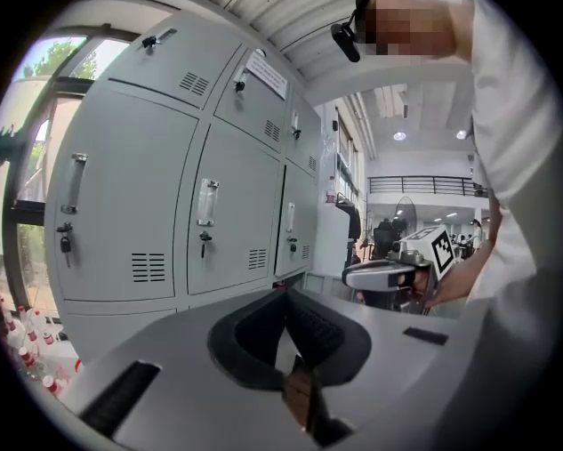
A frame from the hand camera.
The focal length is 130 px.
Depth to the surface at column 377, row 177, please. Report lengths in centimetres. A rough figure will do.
528 centimetres
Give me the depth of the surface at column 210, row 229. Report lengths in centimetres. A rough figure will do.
30 centimetres
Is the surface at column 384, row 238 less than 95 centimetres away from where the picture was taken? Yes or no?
No
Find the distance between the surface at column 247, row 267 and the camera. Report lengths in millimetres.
390 millimetres
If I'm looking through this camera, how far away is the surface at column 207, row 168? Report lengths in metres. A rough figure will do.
0.28 metres
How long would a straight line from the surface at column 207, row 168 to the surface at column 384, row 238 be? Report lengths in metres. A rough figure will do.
3.10 metres
